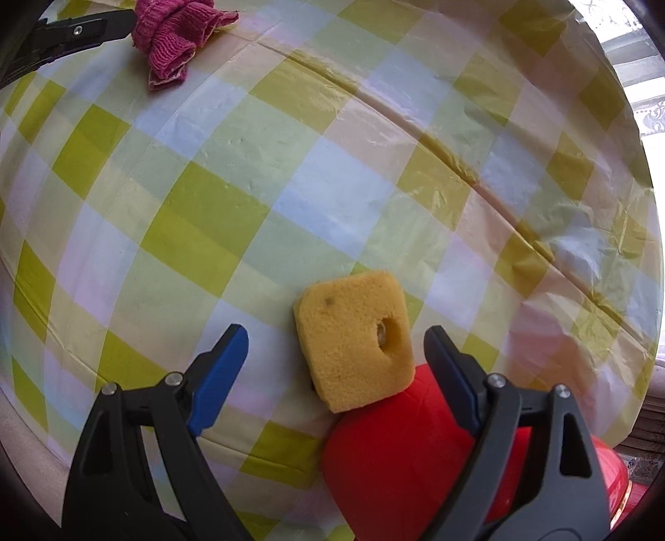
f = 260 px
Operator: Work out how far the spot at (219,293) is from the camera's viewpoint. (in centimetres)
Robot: 12.0
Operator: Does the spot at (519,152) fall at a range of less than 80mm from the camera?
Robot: No.
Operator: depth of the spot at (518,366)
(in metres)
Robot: 0.177
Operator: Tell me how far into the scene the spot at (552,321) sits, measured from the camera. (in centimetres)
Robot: 16.3
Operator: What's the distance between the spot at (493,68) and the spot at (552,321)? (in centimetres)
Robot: 22.7
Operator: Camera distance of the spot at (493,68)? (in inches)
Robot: 5.5
